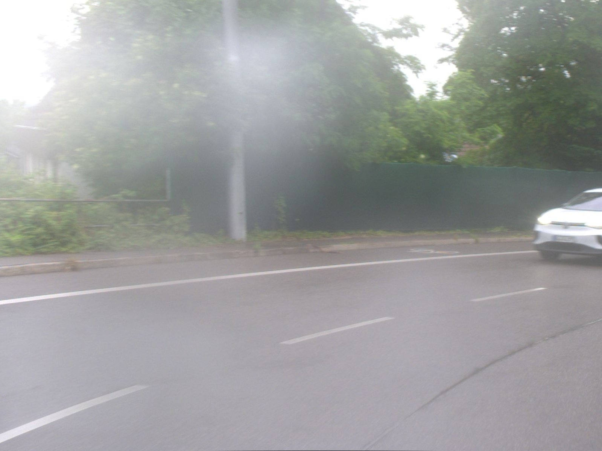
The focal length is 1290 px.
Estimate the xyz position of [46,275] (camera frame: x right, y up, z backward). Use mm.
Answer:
(-3662, -717, -18630)

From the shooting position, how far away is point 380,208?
31.1 m

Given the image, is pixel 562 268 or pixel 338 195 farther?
pixel 338 195

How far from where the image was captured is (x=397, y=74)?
1137 inches

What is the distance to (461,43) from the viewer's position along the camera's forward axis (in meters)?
45.3

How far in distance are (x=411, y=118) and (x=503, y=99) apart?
6665mm

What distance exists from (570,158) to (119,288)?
1192 inches

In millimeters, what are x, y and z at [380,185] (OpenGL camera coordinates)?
(1912, 973, -31165)

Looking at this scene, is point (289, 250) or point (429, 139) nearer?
point (289, 250)

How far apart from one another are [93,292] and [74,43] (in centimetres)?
1349

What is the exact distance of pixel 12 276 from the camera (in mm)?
18107

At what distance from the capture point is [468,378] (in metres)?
10.9

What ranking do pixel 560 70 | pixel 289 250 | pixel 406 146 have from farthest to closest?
pixel 560 70 → pixel 406 146 → pixel 289 250

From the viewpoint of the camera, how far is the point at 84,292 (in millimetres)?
16678

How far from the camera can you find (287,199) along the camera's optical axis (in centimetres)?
2805

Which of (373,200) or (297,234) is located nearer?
(297,234)

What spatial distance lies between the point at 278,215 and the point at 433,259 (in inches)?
148

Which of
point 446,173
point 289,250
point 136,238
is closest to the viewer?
point 136,238

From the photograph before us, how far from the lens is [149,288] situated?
58.2ft

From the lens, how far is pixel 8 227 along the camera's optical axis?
806 inches

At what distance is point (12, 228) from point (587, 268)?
11.4 metres

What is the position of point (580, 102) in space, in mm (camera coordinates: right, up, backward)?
(8481, 3700, -39016)

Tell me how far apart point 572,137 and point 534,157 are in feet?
13.6
